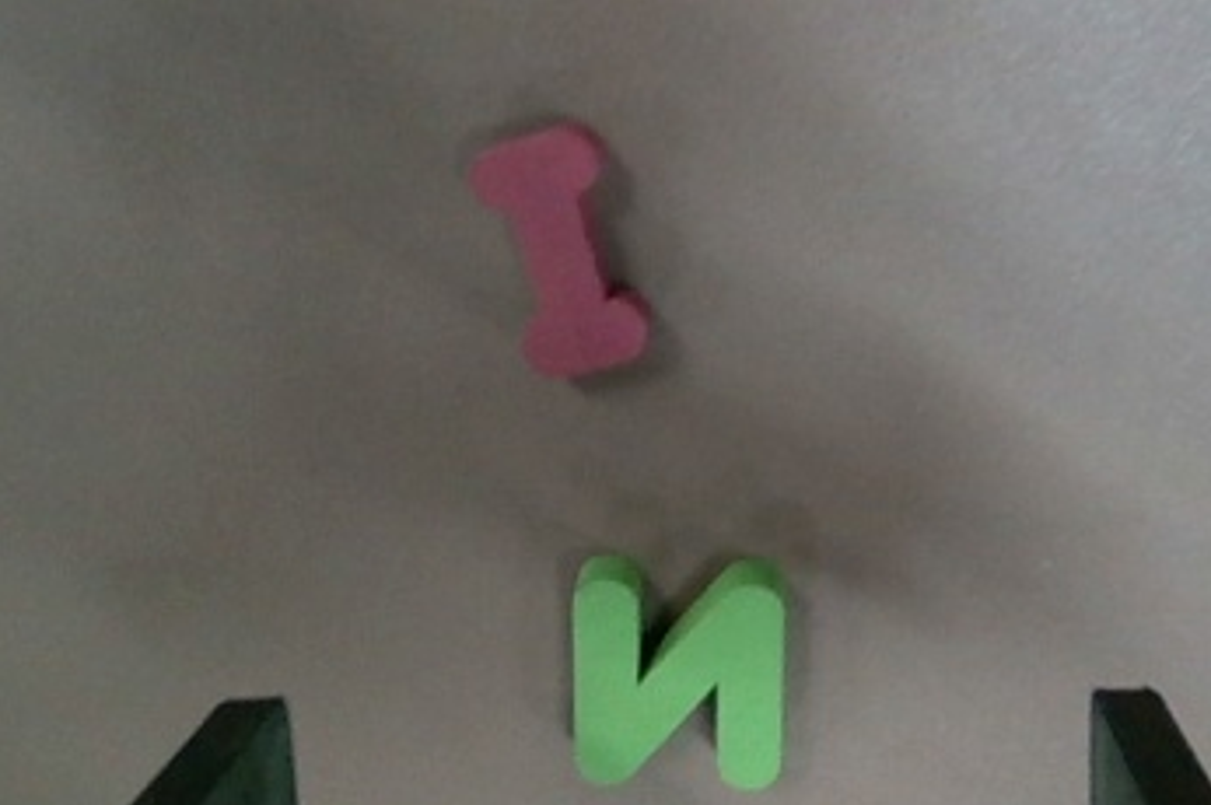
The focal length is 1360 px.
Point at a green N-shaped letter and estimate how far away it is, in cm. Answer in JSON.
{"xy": [719, 656], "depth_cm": 18.7}
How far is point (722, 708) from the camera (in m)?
0.19
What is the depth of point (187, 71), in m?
0.18
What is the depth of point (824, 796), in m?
0.20
